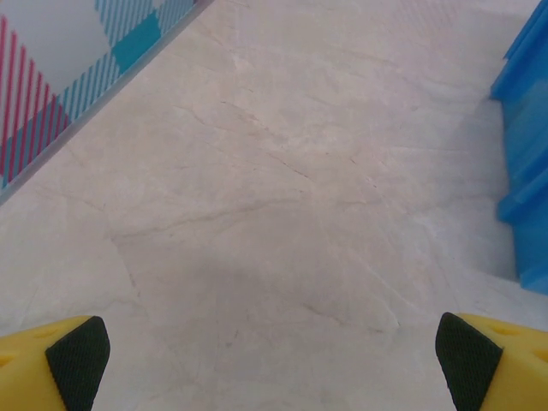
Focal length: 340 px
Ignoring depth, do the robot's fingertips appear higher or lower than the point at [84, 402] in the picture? higher
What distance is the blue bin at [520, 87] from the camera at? ~10.8 inches
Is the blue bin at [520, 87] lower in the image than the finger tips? no
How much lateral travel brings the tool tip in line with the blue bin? right 8.1 inches
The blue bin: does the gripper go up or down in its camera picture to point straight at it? up
